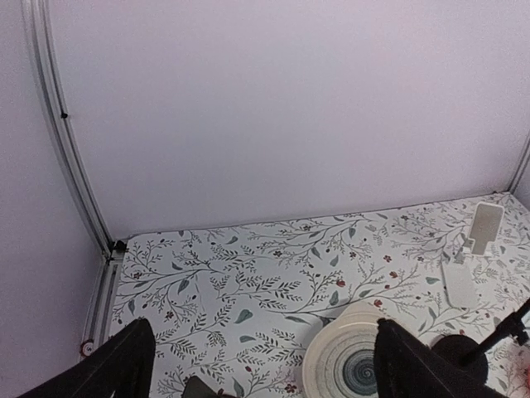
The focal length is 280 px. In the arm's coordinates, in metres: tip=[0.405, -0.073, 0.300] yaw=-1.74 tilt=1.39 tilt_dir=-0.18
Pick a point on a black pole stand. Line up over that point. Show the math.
Black pole stand: pixel (459, 350)
Where the gripper would land: below the image
Offset right in the image ≈ 0.307 m
Offset up in the image ≈ 0.071 m
Image right, in the arm's axes = (cos(yaw), sin(yaw)) = (cos(-1.74), sin(-1.74)) = (-0.168, -0.986)
Image up, in the arm's axes = (-sin(yaw), cos(yaw)) = (0.986, -0.168)
Move = offset right × image right + offset up × image up = 0.307 × (-0.168, -0.986) + 0.071 × (0.986, -0.168) = (0.018, -0.315) m
Goal = tip + move = (0.405, -0.073) + (0.018, -0.315) = (0.423, -0.388) m
Length of the move = √(0.018² + (-0.315)²) = 0.316 m
Lined up to begin with (within 0.02 m)? 0.316 ≥ 0.02, so no
